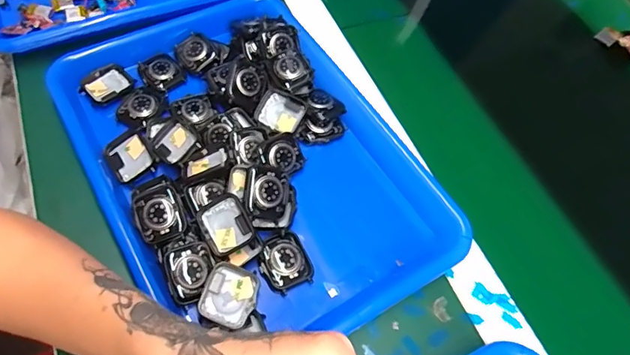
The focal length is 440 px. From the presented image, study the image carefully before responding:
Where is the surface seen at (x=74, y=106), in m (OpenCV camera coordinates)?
(-0.222, -0.065, 0.378)

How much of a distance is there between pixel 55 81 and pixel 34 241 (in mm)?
175

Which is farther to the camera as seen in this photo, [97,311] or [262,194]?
[262,194]

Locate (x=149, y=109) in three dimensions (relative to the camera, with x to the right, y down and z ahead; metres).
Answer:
(-0.152, -0.063, 0.386)

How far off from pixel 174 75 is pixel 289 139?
0.443 feet

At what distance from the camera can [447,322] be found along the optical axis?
0.36m

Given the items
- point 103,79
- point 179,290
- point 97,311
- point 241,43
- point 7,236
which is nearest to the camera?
point 97,311

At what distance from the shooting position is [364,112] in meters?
0.42

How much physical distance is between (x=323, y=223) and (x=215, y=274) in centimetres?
10.7

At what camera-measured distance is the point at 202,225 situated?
1.118 feet

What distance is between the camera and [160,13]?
425 mm

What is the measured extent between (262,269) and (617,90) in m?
1.47

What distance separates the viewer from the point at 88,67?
38.7 centimetres

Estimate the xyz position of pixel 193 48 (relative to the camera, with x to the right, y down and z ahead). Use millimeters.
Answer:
(-121, -128, 422)

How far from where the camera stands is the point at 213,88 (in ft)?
1.31

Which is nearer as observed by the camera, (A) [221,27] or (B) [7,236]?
(B) [7,236]

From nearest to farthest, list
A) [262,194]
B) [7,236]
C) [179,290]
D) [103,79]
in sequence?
[7,236] < [179,290] < [262,194] < [103,79]

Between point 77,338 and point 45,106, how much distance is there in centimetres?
24.8

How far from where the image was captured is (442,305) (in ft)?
1.20

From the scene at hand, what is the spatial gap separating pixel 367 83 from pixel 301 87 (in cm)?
22.0

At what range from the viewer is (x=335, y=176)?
0.41m

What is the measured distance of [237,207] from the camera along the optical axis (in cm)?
34.5

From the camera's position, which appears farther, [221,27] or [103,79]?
[221,27]
